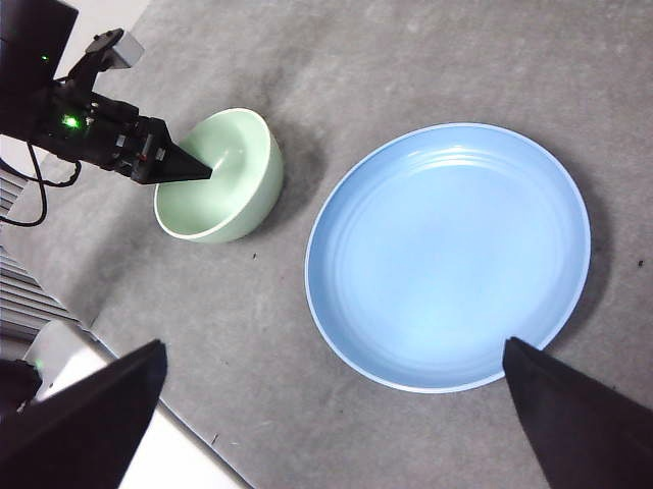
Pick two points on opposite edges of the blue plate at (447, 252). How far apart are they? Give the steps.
True size ≈ 19.5 cm
Opposite edges: (327, 342), (567, 172)
Size in pixels = √((567 - 327)² + (342 - 172)²) = 294 px
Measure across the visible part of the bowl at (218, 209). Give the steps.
True size ≈ 13.0 cm
Opposite edges: (190, 240), (259, 115)
Size in pixels = √((259 - 190)² + (240 - 115)²) = 143 px
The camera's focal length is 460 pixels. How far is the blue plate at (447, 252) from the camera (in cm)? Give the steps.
Depth = focal length × true size / size in pixels = 460 × 19.5 / 294 = 30.5 cm
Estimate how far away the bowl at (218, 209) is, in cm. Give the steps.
Depth = focal length × true size / size in pixels = 460 × 13.0 / 143 = 41.8 cm
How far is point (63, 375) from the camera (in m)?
0.490
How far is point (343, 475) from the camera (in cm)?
31.5
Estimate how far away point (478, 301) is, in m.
0.312
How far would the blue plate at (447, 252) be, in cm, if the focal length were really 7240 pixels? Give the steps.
Depth = focal length × true size / size in pixels = 7240 × 19.5 / 294 = 480.2 cm
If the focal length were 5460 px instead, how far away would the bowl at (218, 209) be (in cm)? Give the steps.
Depth = focal length × true size / size in pixels = 5460 × 13.0 / 143 = 496.4 cm
